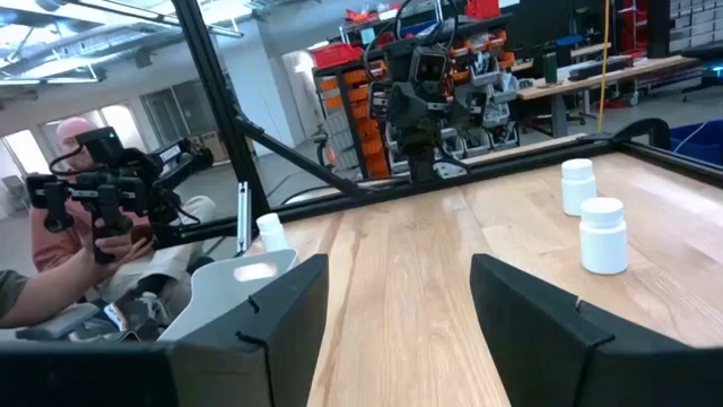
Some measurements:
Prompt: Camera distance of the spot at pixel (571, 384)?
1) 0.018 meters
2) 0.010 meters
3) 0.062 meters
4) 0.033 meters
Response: 3) 0.062 meters

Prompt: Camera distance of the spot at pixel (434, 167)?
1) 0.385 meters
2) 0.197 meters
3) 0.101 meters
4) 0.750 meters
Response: 4) 0.750 meters

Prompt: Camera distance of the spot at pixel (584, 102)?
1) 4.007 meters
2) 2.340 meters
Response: 1) 4.007 meters

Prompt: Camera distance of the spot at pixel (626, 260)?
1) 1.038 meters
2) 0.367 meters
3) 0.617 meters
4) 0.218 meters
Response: 2) 0.367 meters

